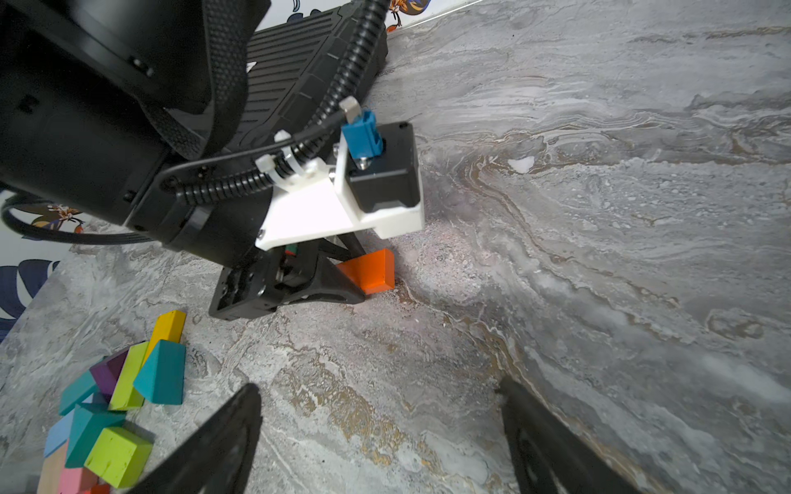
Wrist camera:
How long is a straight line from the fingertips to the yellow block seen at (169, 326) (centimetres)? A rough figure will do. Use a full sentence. From the fingertips, the distance to the yellow block seen at (169, 326) comes to 32cm.
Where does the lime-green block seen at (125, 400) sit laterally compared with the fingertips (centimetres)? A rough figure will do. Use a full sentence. Laterally, the lime-green block seen at (125, 400) lies away from the gripper tips by 26cm to the left.
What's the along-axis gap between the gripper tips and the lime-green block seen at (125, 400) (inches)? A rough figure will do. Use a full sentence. The gripper's remaining advance to be level with the lime-green block seen at (125, 400) is 5in.
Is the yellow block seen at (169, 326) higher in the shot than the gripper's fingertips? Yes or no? Yes.
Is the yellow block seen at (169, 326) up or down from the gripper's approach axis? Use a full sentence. In gripper coordinates, pointing straight at the yellow block seen at (169, 326) requires the gripper to move down.
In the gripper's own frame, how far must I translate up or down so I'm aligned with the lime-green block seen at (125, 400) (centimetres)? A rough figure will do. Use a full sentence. The TCP, moving up or down in the gripper's own frame to center on the lime-green block seen at (125, 400), needs to go 17cm down.
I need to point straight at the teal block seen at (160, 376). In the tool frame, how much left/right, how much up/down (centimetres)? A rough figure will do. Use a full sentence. In the gripper's frame, pointing the fingers straight at the teal block seen at (160, 376) calls for a shift of 21cm to the left and 14cm down.
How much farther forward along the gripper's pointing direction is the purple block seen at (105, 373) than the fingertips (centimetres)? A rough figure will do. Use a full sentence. The purple block seen at (105, 373) lies ahead of the gripper tips, along the gripper axis, by 14cm.
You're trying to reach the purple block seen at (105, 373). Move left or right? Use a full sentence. To line up with the purple block seen at (105, 373), the gripper must shift left.
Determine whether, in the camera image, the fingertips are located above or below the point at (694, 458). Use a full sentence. The fingertips appear above the point at (694, 458) in the camera image.
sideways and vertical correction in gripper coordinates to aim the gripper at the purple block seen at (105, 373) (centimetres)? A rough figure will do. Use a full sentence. To center the purple block seen at (105, 373) on the tool axis, the gripper moves 30cm to the left and 17cm down.
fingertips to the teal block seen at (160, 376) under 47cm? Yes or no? yes
